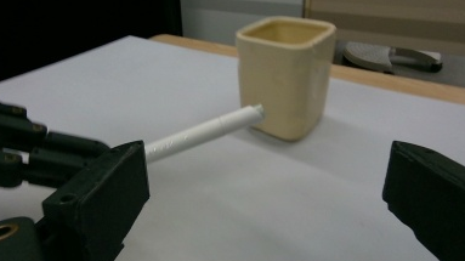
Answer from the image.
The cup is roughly 9.5 cm across.
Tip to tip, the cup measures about 13.4 cm.
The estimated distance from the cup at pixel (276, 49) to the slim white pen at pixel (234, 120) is 9.3 cm.
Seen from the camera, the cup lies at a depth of 23.1 cm.
